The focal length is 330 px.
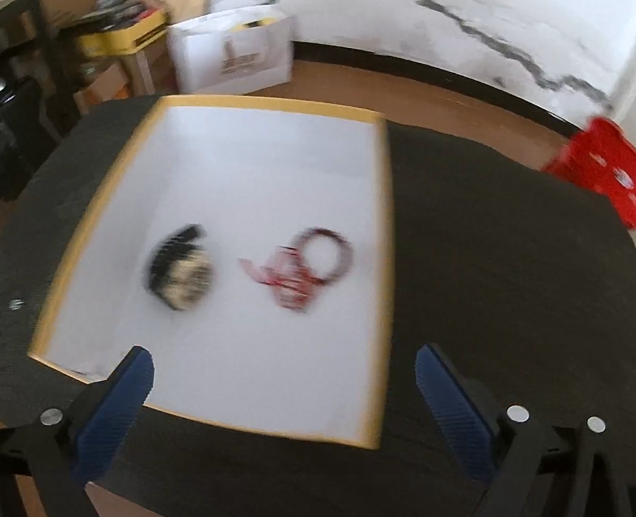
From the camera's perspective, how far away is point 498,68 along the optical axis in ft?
4.169

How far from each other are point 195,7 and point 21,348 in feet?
4.916

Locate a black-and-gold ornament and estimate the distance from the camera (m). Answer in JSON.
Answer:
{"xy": [179, 274], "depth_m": 0.268}

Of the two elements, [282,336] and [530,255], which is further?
[530,255]

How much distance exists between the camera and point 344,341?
301 millimetres

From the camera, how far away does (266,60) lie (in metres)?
1.111

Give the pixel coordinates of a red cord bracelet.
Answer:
(310, 264)

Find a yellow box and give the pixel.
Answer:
(387, 250)

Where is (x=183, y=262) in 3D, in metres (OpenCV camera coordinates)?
(-0.120, 0.004, 0.273)

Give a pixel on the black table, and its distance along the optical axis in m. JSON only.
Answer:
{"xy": [519, 282], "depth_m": 0.361}

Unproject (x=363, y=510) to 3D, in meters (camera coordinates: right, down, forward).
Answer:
(0.048, 0.224, 0.223)

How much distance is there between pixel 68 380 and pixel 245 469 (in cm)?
19.9

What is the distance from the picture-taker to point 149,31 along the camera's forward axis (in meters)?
0.908

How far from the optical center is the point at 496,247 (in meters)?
0.384

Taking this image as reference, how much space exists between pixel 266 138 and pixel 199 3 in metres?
1.311

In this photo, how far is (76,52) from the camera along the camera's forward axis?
0.854 meters

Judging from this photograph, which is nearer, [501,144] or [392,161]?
[392,161]

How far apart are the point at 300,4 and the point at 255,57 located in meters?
0.454

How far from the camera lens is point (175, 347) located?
276mm

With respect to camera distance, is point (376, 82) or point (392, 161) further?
point (376, 82)

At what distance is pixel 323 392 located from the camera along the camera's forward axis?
0.275 m
